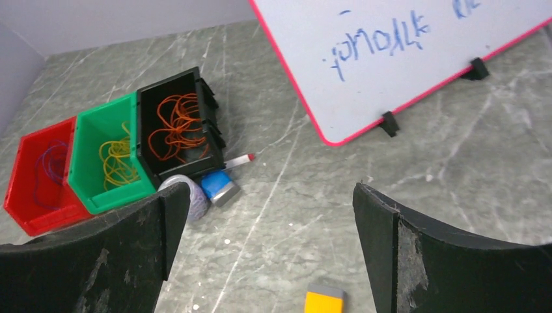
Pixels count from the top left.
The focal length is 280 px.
Q: does pixel (x=324, y=160) sit further than 180 mm away from the lens
Yes or no?
A: Yes
Q: From where this photo was taken, how far away is pixel (x=519, y=147)?
A: 376 mm
Q: Pixel (x=270, y=292) closer than 620 mm to the lens? Yes or no?
A: Yes
Q: Quick one: depth of pixel (x=30, y=68)?
A: 757 mm
